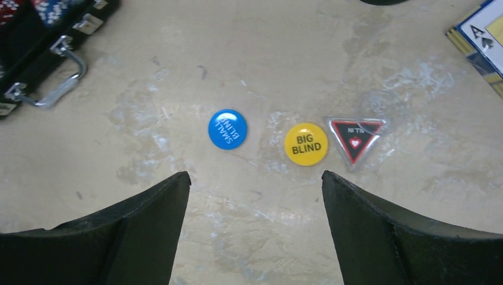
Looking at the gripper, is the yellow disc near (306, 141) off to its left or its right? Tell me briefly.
Right.
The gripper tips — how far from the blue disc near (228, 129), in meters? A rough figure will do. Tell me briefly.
Close to 0.18 m.
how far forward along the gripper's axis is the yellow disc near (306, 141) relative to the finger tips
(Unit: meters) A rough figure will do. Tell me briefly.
Roughly 0.13 m ahead of the tips.
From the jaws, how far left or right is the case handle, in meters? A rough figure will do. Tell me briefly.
For the case handle: 0.25 m to the left.
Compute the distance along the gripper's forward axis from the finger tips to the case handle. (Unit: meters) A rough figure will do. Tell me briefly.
0.24 m or so.
